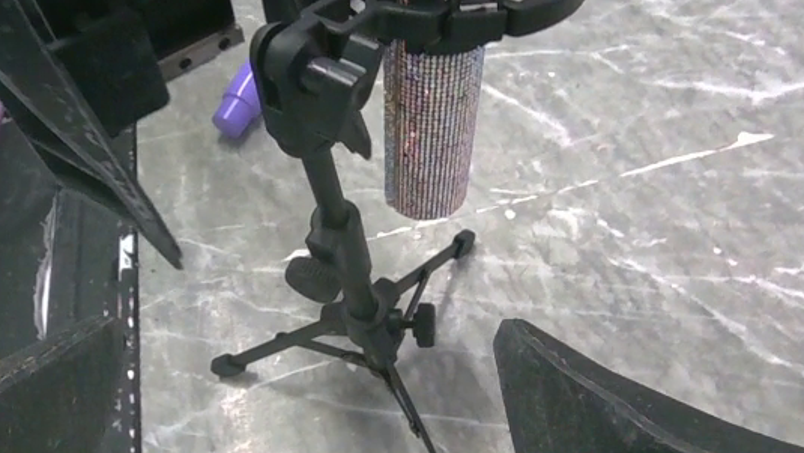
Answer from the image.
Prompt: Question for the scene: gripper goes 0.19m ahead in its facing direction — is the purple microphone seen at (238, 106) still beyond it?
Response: yes

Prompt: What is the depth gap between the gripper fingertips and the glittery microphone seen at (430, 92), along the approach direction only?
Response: Roughly 0.110m ahead of the tips.

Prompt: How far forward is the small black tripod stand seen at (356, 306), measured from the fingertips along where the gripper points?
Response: Estimated 0.084m.

